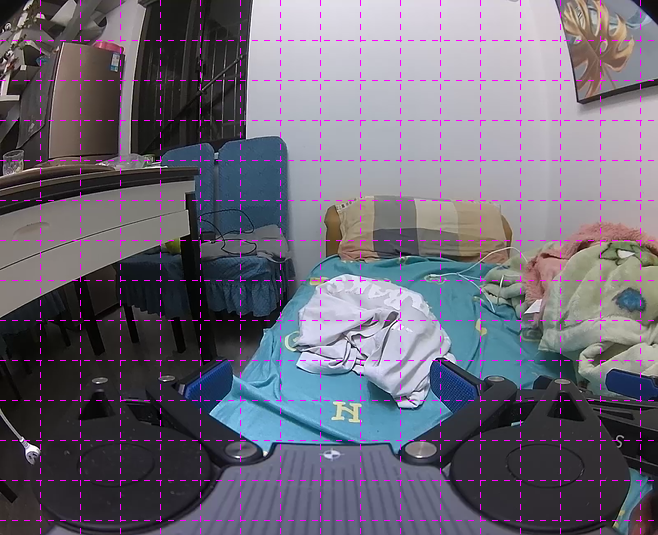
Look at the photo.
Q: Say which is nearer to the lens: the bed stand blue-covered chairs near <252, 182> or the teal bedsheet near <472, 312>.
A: the teal bedsheet
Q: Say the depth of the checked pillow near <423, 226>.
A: approximately 1.14 meters
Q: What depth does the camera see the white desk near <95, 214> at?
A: approximately 0.47 meters
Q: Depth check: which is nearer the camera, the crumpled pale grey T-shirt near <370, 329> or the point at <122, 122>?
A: the crumpled pale grey T-shirt near <370, 329>
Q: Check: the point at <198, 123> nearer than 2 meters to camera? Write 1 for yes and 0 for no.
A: 1
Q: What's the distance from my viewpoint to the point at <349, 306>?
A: approximately 0.59 meters
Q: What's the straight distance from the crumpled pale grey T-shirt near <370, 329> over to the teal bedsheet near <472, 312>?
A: approximately 0.32 meters
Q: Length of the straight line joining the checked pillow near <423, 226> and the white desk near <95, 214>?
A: approximately 1.07 meters
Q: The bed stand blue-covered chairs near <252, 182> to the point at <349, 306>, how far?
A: approximately 1.07 meters
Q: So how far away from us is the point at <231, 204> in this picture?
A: approximately 1.43 meters
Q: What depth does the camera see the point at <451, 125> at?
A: approximately 1.21 meters
